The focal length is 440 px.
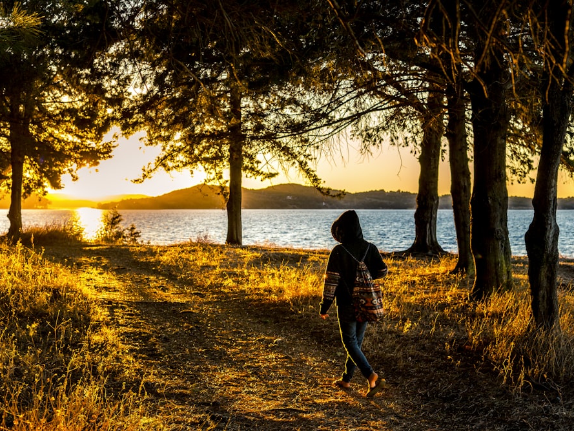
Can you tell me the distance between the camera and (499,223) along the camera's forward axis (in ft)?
26.8

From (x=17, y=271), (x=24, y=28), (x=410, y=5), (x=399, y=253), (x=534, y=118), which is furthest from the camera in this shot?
(x=399, y=253)

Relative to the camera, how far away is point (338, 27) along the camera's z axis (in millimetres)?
6290

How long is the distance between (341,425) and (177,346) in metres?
2.72

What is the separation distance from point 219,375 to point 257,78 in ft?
16.5

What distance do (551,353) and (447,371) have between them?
1.12 metres

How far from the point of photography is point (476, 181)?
809cm

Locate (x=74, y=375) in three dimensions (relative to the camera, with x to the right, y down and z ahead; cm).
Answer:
(-215, 161, 447)

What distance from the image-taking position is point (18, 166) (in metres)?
17.8

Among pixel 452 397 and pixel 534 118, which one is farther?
pixel 534 118

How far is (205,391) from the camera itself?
4.61m

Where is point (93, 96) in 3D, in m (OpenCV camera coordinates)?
(-3.70, -2.27, 8.46)

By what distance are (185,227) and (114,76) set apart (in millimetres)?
65848

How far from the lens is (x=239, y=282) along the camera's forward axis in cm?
1020

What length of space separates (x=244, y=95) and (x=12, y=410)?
21.3 ft

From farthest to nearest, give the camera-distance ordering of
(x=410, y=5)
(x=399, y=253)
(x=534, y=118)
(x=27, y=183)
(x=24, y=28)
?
(x=27, y=183)
(x=399, y=253)
(x=534, y=118)
(x=410, y=5)
(x=24, y=28)

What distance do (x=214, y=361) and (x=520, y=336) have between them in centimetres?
379

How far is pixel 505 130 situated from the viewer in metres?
7.94

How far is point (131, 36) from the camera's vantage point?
709cm

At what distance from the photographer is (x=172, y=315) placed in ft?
24.5

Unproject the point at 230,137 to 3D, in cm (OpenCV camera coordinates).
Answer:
(-103, -143, 810)

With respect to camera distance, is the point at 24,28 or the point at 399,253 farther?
the point at 399,253
